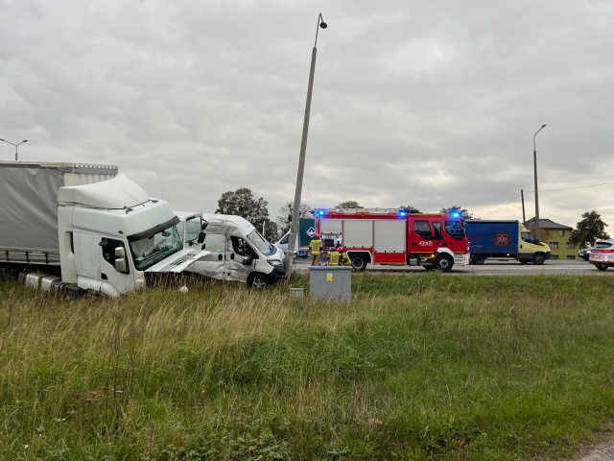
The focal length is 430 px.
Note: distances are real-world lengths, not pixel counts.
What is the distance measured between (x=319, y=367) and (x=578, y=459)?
2.62 metres

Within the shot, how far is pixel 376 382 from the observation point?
191 inches

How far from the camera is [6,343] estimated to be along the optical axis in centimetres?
506

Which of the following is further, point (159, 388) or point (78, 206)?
point (78, 206)

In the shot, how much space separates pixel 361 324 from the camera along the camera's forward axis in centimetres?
709

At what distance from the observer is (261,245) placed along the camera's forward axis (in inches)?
563

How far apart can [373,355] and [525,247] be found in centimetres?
2539

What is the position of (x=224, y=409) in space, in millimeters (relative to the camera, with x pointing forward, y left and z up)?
(3986, 767, -1654)

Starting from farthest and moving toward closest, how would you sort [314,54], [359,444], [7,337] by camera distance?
[314,54], [7,337], [359,444]

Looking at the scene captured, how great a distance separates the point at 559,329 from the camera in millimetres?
7574

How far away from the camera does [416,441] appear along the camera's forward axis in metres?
3.62

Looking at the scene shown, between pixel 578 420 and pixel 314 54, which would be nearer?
pixel 578 420

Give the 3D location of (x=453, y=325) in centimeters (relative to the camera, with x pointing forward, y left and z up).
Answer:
(763, -259, -167)

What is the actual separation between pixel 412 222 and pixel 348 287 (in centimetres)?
1003

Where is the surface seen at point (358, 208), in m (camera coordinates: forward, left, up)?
(20.64, -2.46, 1.03)

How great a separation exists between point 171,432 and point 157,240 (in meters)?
8.65

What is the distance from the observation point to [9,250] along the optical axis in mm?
12320

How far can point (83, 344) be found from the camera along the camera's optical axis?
5.08 meters

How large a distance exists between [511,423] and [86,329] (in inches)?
205

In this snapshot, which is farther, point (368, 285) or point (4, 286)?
point (368, 285)

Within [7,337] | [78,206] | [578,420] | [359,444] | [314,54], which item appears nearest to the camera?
[359,444]

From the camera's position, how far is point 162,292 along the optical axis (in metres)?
9.27

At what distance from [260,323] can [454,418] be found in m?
3.05
